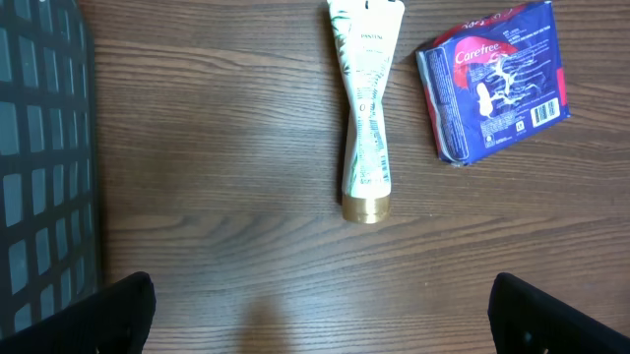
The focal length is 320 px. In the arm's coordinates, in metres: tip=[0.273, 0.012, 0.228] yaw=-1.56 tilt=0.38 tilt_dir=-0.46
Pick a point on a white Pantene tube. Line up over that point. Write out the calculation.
White Pantene tube: at (366, 20)
Spot straight below the gripper: (273, 183)
Gap right in the image: about 0.081 m
Gap up in the image: about 0.151 m
Image right, in the arm's axes = (cos(yaw), sin(yaw)) = (cos(-1.56), sin(-1.56)) = (0.011, -1.000)
Image up, in the arm's axes = (-sin(yaw), cos(yaw)) = (1.000, 0.011)
Move = gap right * image right + gap up * image up = 0.081 * (0.011, -1.000) + 0.151 * (1.000, 0.011) = (0.152, -0.079) m
Target = tip + move = (0.273, 0.012) + (0.152, -0.079) = (0.425, -0.067) m
Distance to move = sqrt(0.152^2 + (-0.079)^2) = 0.171 m
Lined up before moving (within 0.02 m)? 0.171 >= 0.02, so no
